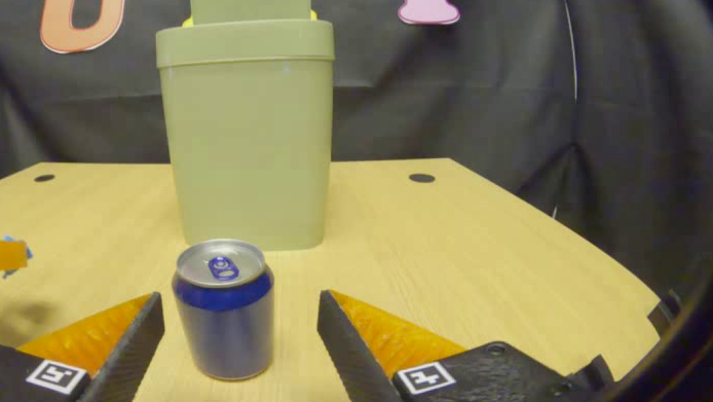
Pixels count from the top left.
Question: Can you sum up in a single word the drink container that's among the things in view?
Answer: Can

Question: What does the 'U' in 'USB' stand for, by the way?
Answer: Universal

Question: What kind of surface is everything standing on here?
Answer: Everything is standing on a light wood-coloured table.

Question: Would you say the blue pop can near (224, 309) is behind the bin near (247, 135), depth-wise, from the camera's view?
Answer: No

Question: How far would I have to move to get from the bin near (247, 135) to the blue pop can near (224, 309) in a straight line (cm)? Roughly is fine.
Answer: Around 23 cm

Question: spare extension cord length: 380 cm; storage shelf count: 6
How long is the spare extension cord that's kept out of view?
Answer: The spare extension cord is 380 cm long.

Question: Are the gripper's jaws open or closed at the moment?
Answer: They're open

